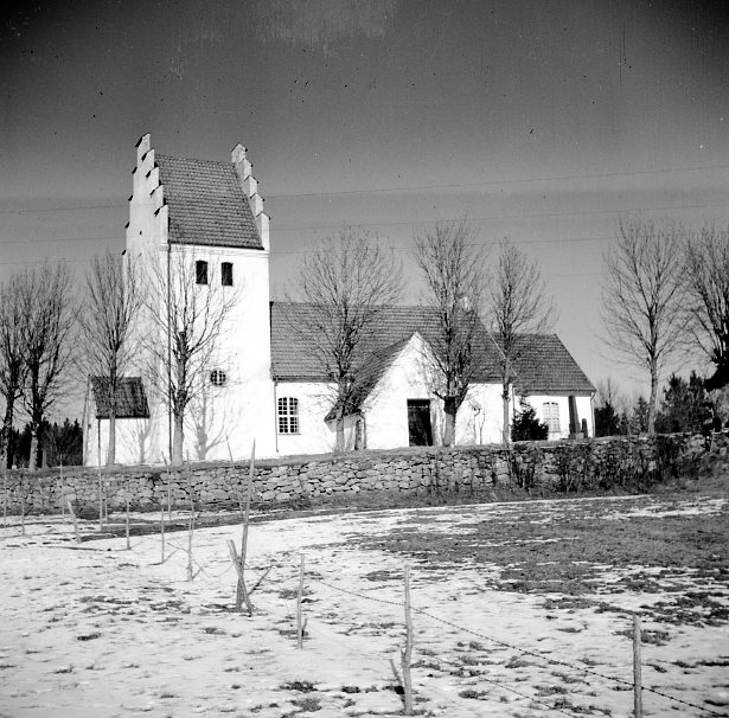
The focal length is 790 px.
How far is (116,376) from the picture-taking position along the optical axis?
3669 cm

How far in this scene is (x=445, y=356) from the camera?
36406mm

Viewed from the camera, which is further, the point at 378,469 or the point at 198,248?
the point at 198,248

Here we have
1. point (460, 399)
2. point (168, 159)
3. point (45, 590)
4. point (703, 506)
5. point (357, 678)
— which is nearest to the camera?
point (357, 678)

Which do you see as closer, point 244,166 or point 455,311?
point 455,311

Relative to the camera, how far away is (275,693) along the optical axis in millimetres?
6465

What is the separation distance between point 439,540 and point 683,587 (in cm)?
644

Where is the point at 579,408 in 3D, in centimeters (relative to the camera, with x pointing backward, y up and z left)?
(-5094, -317, -1384)

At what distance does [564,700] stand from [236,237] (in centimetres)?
3697

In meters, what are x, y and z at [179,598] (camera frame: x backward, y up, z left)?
(-10.94, -3.32, 2.56)

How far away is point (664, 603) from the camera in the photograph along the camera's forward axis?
9008mm

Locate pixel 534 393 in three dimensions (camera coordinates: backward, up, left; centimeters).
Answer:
(-4900, -217, -1051)

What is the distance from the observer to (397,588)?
435 inches

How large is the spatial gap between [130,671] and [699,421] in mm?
53658

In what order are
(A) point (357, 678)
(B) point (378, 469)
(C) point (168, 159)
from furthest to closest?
(C) point (168, 159), (B) point (378, 469), (A) point (357, 678)

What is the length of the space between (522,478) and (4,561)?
18552 millimetres

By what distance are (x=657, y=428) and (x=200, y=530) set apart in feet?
163

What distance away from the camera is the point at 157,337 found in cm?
3753

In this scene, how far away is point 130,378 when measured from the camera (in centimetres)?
4109

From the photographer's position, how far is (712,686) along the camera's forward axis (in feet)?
20.3

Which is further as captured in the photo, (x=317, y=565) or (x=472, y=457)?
(x=472, y=457)

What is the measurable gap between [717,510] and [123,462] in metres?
28.8

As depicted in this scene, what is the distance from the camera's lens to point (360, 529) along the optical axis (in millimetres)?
19078
